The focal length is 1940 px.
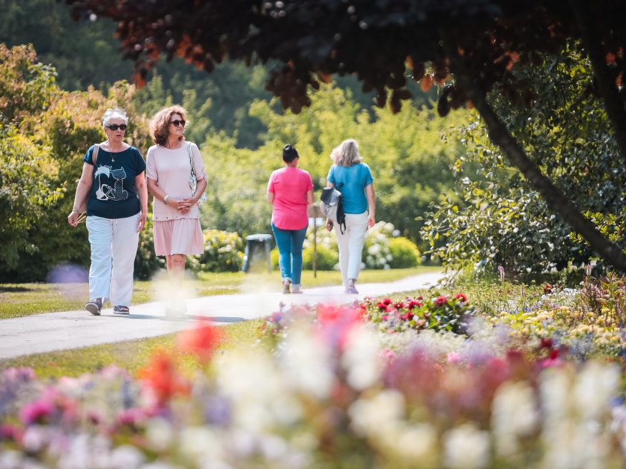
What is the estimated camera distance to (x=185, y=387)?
22.5 ft

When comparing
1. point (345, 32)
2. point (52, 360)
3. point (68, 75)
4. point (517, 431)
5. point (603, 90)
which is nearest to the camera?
point (517, 431)

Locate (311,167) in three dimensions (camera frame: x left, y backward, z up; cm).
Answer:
(6, -5838, 203)

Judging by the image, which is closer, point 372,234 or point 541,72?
point 541,72

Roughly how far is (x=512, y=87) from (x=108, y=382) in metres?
4.23

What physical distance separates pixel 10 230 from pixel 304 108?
1430 inches

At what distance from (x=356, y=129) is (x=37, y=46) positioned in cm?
2095

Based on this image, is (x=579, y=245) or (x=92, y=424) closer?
(x=92, y=424)

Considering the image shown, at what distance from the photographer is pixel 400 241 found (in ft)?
152

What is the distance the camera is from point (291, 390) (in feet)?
20.3

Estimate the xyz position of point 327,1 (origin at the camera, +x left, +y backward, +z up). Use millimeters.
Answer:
(-58, -7676, 925)

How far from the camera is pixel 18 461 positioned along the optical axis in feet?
18.7

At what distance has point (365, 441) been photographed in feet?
20.2

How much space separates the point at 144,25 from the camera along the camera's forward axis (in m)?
8.84

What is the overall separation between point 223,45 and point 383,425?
3.84 m

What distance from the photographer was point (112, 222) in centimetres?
1808

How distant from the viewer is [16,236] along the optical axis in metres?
29.5

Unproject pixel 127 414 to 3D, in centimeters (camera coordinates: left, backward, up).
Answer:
(65, -683, -64)

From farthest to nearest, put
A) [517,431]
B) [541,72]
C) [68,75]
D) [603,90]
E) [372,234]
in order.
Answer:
1. [68,75]
2. [372,234]
3. [541,72]
4. [603,90]
5. [517,431]

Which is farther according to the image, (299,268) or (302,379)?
(299,268)

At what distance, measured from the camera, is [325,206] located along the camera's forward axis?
78.4ft

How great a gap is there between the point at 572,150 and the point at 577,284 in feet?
5.58

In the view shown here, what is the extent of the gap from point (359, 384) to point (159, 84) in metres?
67.1
